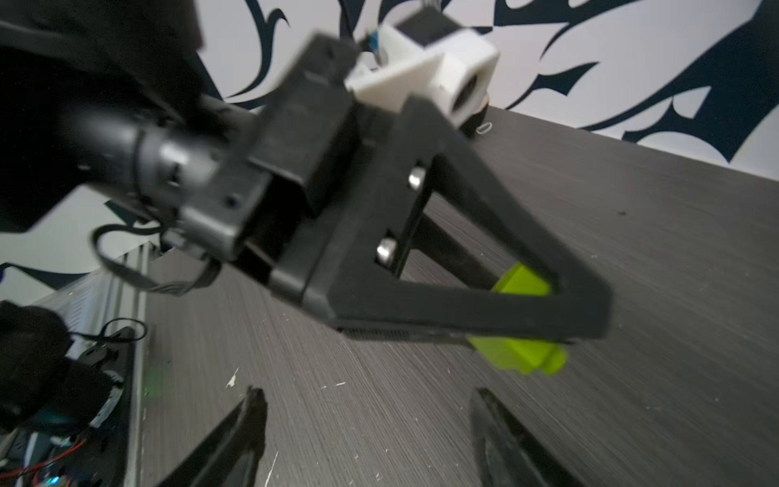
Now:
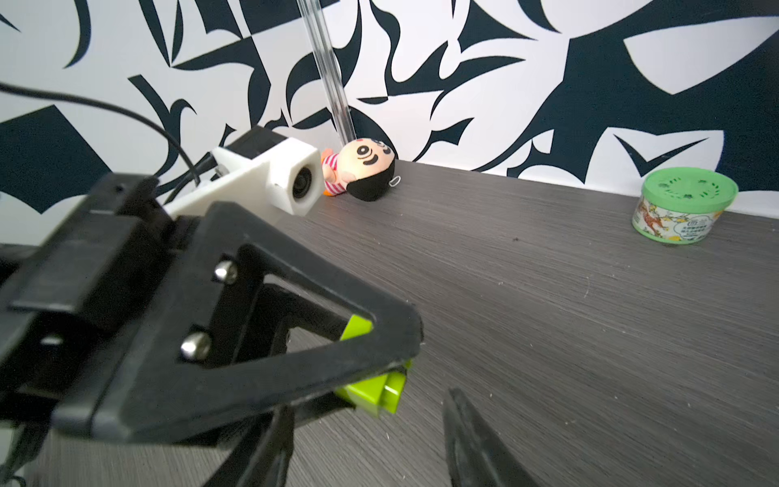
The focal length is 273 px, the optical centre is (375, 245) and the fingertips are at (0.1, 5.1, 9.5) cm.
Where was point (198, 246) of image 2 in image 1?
[395, 143]
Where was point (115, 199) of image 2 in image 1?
[328, 65]
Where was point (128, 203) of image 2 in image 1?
[340, 73]
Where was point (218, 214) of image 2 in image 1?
[416, 111]
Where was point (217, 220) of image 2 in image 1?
[414, 118]
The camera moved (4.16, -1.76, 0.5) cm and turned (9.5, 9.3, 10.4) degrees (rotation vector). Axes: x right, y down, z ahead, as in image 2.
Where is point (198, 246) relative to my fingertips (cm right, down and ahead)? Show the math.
Match in image 1: (395, 143)
Lens distortion: small
Corrected for the turn = (395, 143) rotated by (-9.5, -9.3, -10.4) degrees = (337, 194)
Shift in x = 337 − 198 = 139 px
Pixels from centre = 337 − 375 = -38 px
Depth = (focal length × move right − pixels from centre × move ahead) ÷ shift = (273 × 4.16 − (-38) × 0.5) ÷ 139 = (1135.68 − (-19)) ÷ 139 = 1154.68 ÷ 139 = 8.3 cm
Right of the camera = (x − centre x) × depth ÷ focal length = (198 − 375) × 8.3 ÷ 273 = -5.4 cm
Down from the camera = (y − centre y) × depth ÷ focal length = (246 − 245) × 8.3 ÷ 273 = 0.0 cm
From the fingertips = (right, down, depth) − fingertips = (-5.4, 0.0, 8.3) − (0.1, 5.1, 9.5) = (-5.5, -5.1, -1.2) cm
If I closed now, would that point be between the fingertips? no
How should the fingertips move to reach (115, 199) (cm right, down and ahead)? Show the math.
Match in image 1: (328, 65)
Lens distortion: small
Corrected for the turn = (328, 65) rotated by (-9.5, -9.3, -10.4) degrees = (260, 131)
Shift in x = 260 − 115 = 145 px
Pixels from centre = 260 − 375 = -115 px
Depth = (focal length × move right − pixels from centre × move ahead) ÷ shift = (273 × 4.16 − (-115) × 0.5) ÷ 145 = (1135.68 − (-57.5)) ÷ 145 = 1193.18 ÷ 145 = 8.2 cm
Right of the camera = (x − centre x) × depth ÷ focal length = (115 − 375) × 8.2 ÷ 273 = -7.8 cm
Down from the camera = (y − centre y) × depth ÷ focal length = (199 − 245) × 8.2 ÷ 273 = -1.4 cm
From the fingertips = (right, down, depth) − fingertips = (-7.8, -1.4, 8.2) − (0.1, 5.1, 9.5) = (-7.9, -6.5, -1.3) cm
If I closed now, would that point be between the fingertips? no
